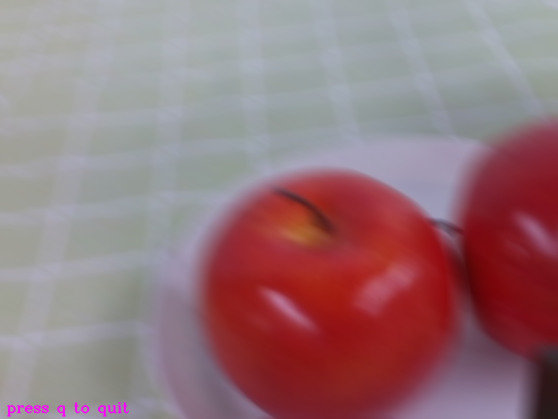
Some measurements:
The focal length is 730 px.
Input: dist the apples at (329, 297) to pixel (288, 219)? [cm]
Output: ~3.0 cm
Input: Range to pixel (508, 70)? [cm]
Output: ~41.0 cm
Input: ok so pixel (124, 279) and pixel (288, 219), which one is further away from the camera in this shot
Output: pixel (124, 279)
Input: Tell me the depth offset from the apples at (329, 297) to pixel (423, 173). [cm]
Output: ~13.4 cm
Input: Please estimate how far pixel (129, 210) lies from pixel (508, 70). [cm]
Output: ~22.1 cm
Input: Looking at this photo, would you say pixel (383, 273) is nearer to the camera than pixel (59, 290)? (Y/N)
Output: Y
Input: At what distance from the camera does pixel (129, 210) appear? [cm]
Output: ~35.2 cm
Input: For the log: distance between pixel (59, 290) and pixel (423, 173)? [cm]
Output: ~16.7 cm
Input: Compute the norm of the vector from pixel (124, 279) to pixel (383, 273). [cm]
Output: ~14.9 cm
